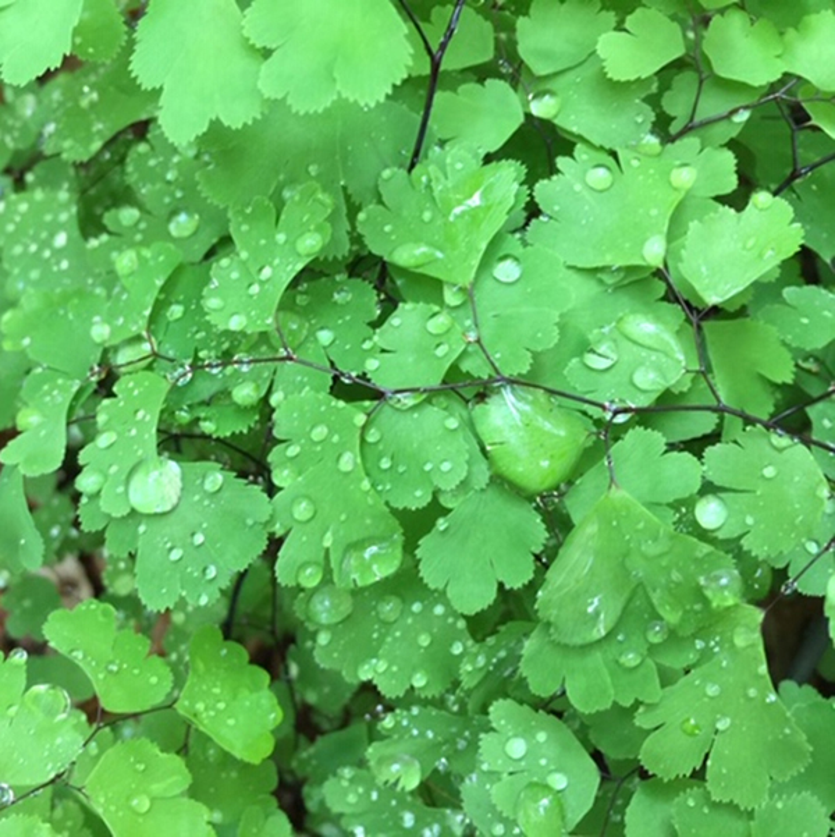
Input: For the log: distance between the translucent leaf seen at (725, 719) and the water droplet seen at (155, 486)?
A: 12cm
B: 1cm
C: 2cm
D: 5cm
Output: D
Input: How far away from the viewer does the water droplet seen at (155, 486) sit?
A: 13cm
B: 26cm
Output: A
